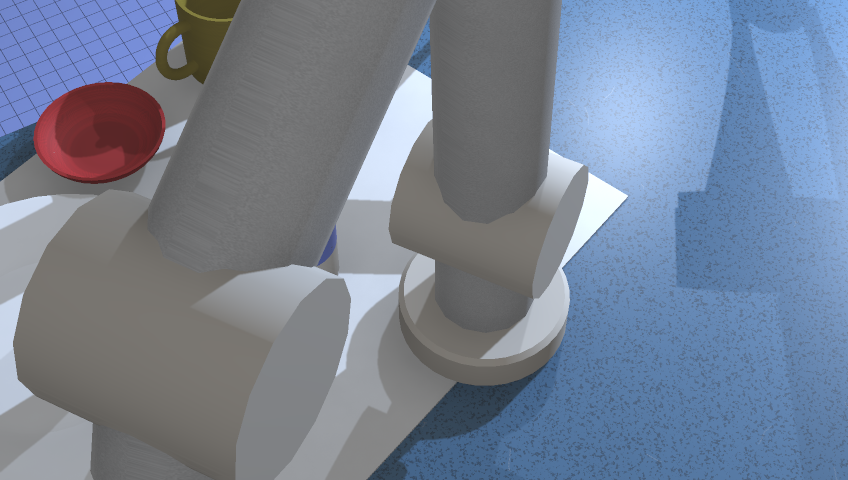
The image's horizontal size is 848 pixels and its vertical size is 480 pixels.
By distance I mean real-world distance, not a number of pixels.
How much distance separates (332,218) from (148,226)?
0.076m

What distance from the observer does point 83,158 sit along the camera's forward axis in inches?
44.45

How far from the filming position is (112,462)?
57.5cm

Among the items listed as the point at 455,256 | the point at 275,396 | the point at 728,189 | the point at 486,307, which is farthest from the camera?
the point at 728,189

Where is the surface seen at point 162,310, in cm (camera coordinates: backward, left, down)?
(-53.4, 10.3, 2.8)

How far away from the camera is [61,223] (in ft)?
3.539

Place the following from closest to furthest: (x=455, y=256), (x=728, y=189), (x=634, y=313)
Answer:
(x=455, y=256) < (x=634, y=313) < (x=728, y=189)

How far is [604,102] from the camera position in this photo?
117.5 cm

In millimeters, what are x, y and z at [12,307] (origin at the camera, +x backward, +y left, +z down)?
(-1040, 317, 52)

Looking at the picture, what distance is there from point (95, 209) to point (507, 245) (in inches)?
14.56

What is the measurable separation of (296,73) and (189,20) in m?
0.612

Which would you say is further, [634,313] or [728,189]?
[728,189]

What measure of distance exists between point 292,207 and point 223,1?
701mm

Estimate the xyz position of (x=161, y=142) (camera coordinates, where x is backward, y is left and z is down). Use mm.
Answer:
(-1115, 217, -81)

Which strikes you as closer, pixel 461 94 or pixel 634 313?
pixel 461 94

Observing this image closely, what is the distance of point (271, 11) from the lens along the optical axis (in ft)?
1.790

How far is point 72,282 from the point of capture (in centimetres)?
54.4

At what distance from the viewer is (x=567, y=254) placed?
1075 mm

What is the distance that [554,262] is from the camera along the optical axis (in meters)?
0.934

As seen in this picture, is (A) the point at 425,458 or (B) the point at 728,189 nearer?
(A) the point at 425,458

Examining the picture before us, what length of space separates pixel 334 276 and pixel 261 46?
0.100m

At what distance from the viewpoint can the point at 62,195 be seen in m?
1.090

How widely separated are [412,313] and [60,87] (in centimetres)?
139.3
